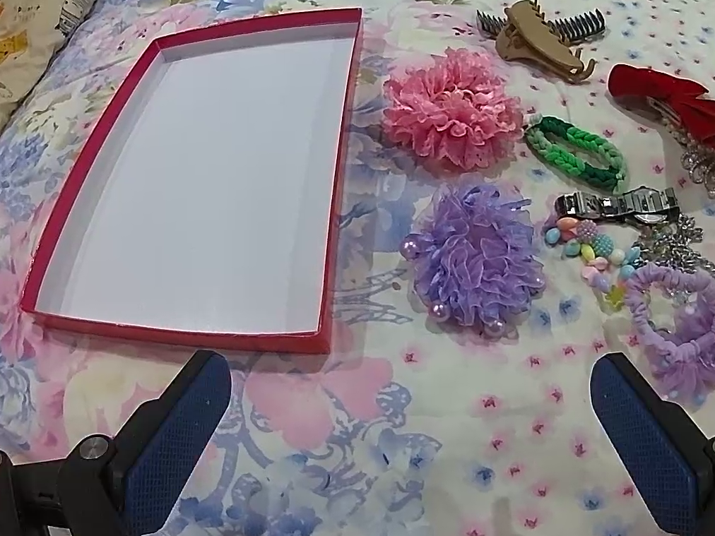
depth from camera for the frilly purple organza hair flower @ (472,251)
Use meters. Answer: 0.217 m
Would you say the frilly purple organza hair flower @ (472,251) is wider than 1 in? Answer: Yes
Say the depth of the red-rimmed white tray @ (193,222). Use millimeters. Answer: 258 mm
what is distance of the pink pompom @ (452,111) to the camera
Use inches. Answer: 10.3 in
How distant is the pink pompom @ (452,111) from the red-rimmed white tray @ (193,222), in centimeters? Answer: 18.0 cm
